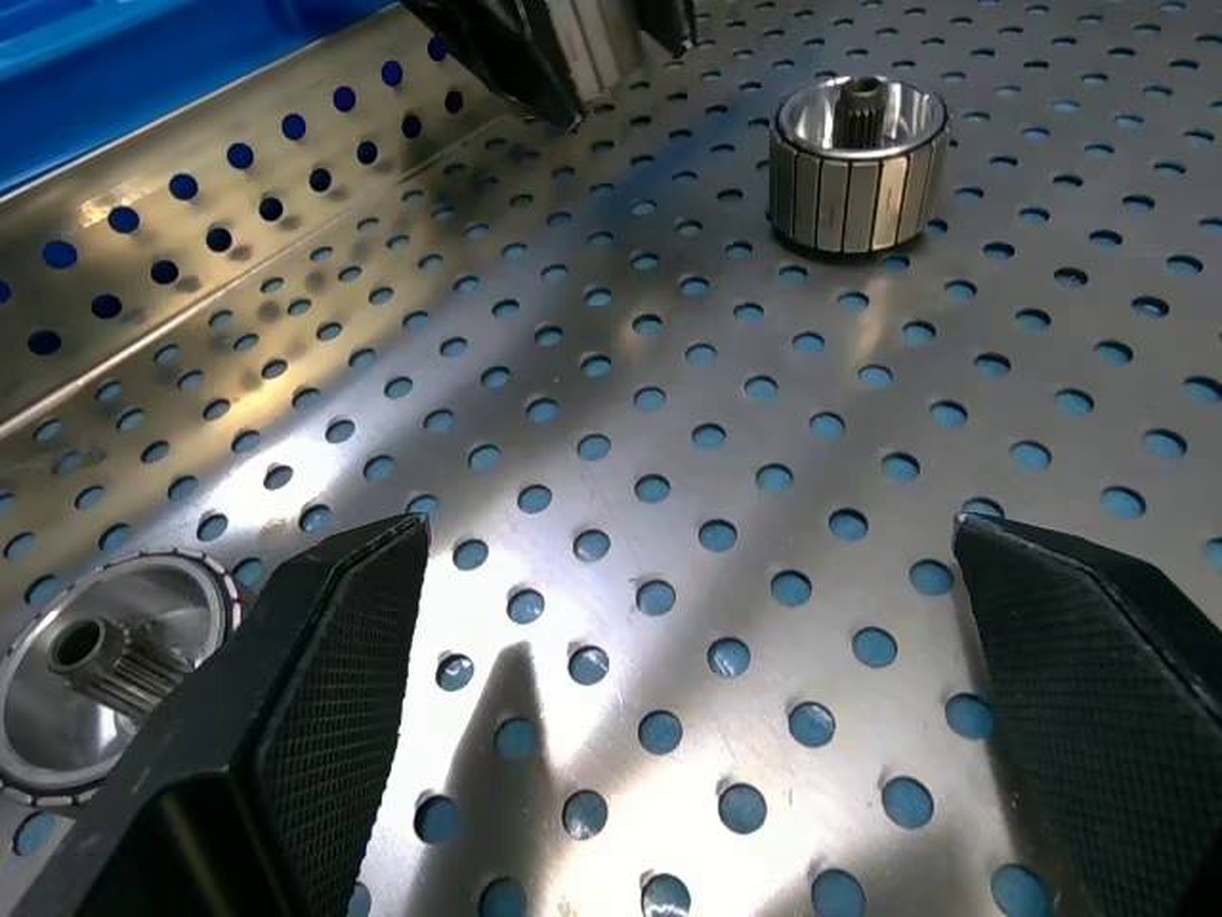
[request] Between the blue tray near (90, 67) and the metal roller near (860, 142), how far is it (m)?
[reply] Measured in 3D, the distance from the metal roller near (860, 142) to the blue tray near (90, 67) is 0.172 m.
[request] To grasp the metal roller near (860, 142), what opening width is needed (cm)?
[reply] Edge to edge, the metal roller near (860, 142) spans 3.3 cm.
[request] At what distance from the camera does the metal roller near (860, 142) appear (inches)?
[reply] The range from the camera to the metal roller near (860, 142) is 6.0 in.
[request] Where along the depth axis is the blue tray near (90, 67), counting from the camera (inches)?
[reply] Relative to the camera, the blue tray near (90, 67) sits at a depth of 6.7 in.
